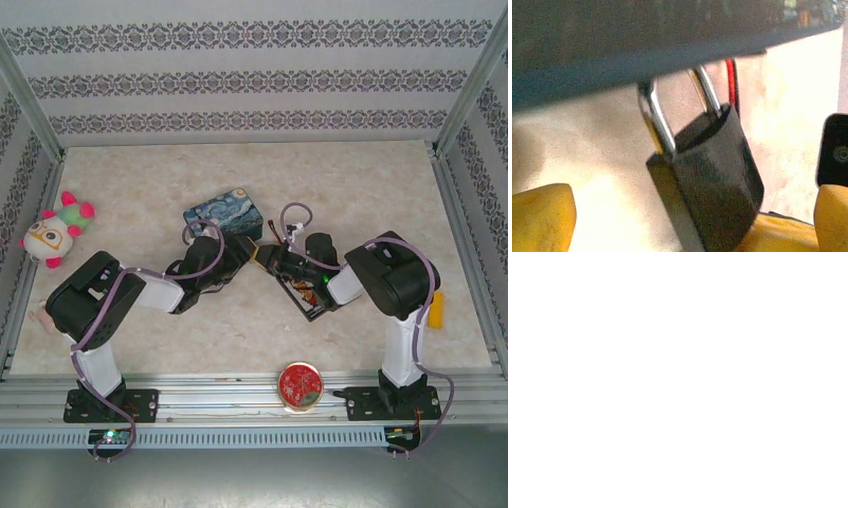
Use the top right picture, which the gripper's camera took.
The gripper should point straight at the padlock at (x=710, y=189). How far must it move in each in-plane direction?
Right by 0.003 m, up by 0.018 m.
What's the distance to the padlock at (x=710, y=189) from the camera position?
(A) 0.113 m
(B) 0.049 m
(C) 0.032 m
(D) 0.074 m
(D)
